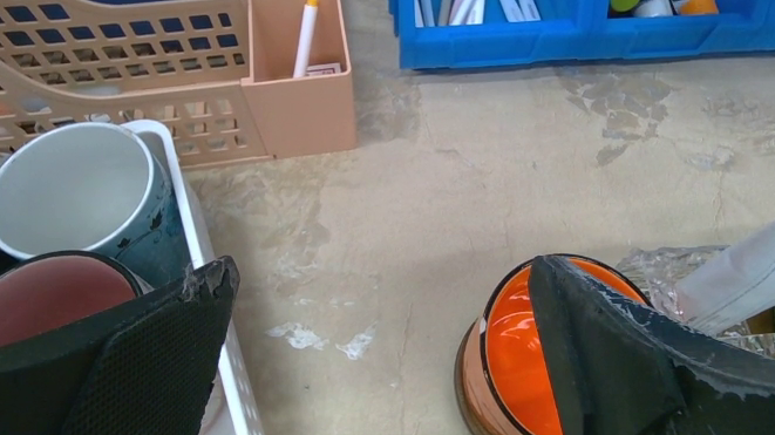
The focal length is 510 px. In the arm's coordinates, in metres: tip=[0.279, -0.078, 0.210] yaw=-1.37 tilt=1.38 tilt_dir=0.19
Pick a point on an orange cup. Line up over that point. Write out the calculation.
Orange cup: pixel (521, 355)
Spot straight below the gripper: (391, 387)
Gap right in the image ≈ 0.075 m
Gap up in the image ≈ 0.012 m
Image right, in the arm's axes = (cos(yaw), sin(yaw)) = (cos(-1.37), sin(-1.37)) = (0.199, -0.980)
Image up, in the arm's axes = (-sin(yaw), cos(yaw)) = (0.980, 0.199)
Move = gap right * image right + gap up * image up = 0.075 * (0.199, -0.980) + 0.012 * (0.980, 0.199) = (0.027, -0.071) m
New position = tip + move = (0.279, -0.078) + (0.027, -0.071) = (0.306, -0.149) m
Distance to move = sqrt(0.027^2 + (-0.071)^2) = 0.076 m
Lined up already (within 0.02 m)? 0.076 >= 0.02, so no
